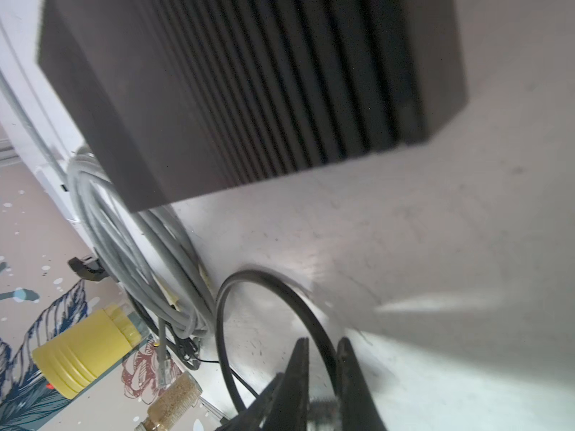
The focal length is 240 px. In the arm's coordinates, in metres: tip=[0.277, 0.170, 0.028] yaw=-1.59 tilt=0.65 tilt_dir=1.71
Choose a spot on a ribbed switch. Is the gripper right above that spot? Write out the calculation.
Ribbed switch: pixel (258, 94)
Where the gripper would land: (341, 320)
Error right in the image ~ -0.003 m
Error up in the image ~ 0.087 m
Image right, in the arm's axes = (cos(yaw), sin(yaw)) = (cos(-1.59), sin(-1.59)) = (-0.019, -1.000)
Image up, in the arm's axes = (-sin(yaw), cos(yaw)) = (1.000, -0.019)
Move = error right * image right + error up * image up = -0.003 * (-0.019, -1.000) + 0.087 * (1.000, -0.019) = (0.087, 0.001) m
Target = tip + move = (0.277, 0.170) + (0.087, 0.001) = (0.364, 0.171) m
Length of the move = sqrt(0.087**2 + 0.001**2) = 0.087 m
Lined up (within 0.02 m)? 0.087 >= 0.02, so no
